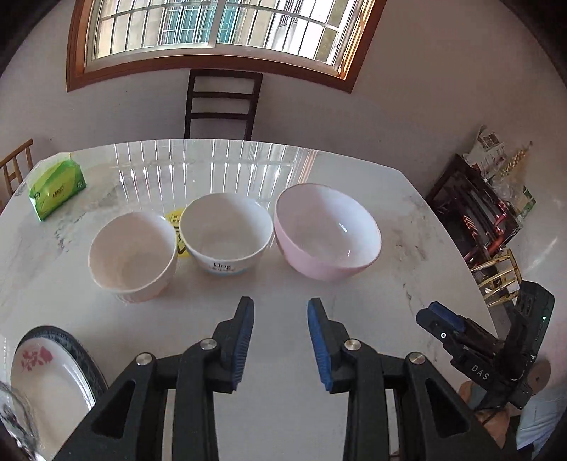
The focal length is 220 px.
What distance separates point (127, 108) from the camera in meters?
0.708

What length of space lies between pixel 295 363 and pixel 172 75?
3.734 feet

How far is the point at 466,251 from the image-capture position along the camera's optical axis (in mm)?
1612

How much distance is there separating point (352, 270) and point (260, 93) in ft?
3.348

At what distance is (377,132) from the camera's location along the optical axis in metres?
1.194

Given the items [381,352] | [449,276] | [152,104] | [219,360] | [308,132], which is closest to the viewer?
[219,360]

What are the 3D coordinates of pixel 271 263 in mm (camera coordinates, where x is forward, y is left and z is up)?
(317, 12, -27)

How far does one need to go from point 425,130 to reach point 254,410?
6.153 feet

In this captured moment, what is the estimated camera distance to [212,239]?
0.311m

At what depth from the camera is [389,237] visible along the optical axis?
0.427 meters

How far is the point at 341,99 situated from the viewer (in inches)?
38.66

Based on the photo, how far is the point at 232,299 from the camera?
0.268m

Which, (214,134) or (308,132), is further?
(308,132)

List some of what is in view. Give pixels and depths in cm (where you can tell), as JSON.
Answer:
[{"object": "ribbed white-and-orange bowl", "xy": [132, 256], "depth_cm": 25.3}, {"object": "large pink bowl", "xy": [327, 231], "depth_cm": 34.0}, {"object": "dark chair", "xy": [222, 105], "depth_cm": 88.1}, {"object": "green tissue pack", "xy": [57, 190]}, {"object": "cabinet", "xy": [475, 220]}, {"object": "marble table", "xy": [354, 301], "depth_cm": 30.8}]

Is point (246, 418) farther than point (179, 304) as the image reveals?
No

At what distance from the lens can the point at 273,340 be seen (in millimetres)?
246

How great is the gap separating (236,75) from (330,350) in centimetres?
110.3

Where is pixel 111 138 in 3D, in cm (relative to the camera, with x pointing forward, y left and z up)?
(77.8, 88.3, 55.7)
